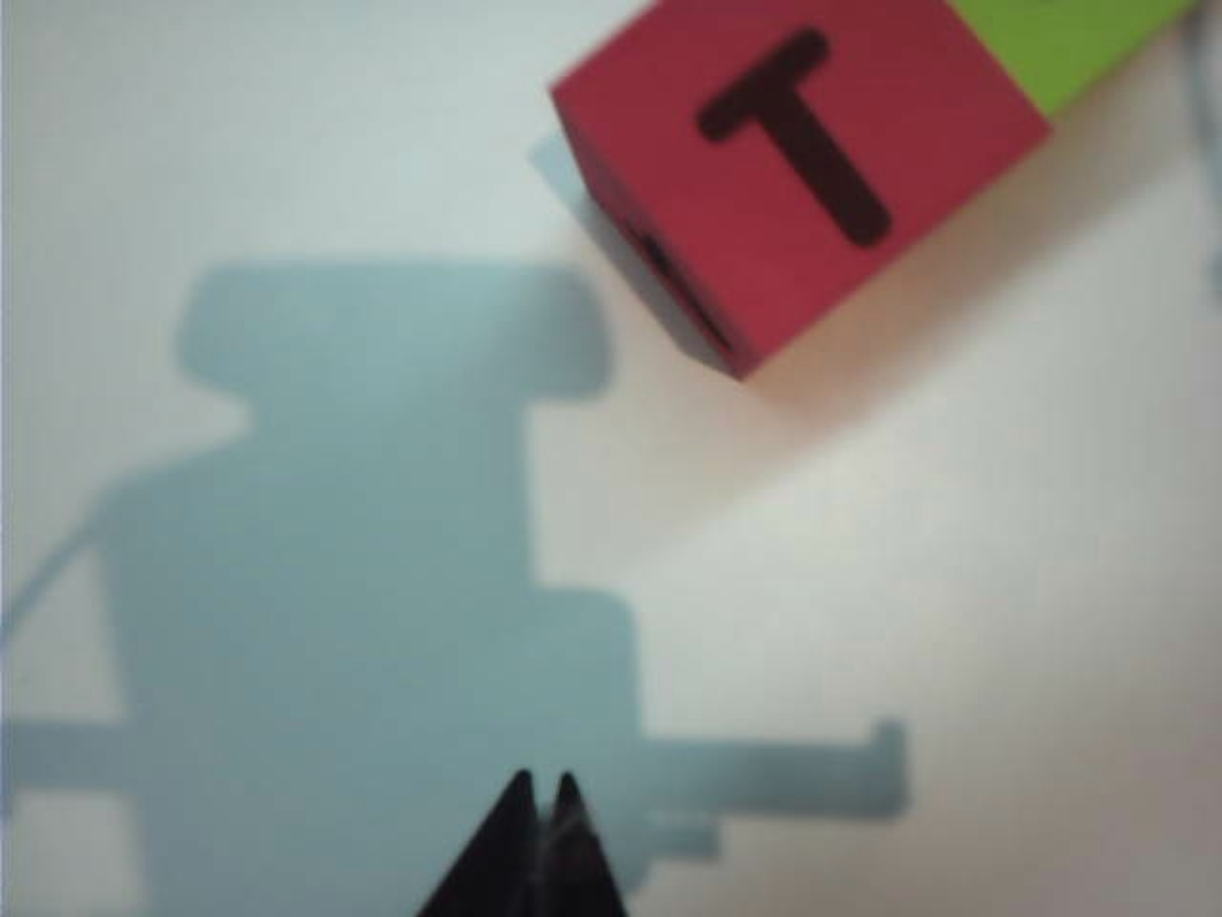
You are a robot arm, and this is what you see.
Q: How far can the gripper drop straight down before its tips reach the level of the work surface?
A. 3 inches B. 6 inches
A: A. 3 inches
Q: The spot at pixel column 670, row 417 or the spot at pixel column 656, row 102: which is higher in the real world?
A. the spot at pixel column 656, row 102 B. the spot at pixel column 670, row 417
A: A. the spot at pixel column 656, row 102
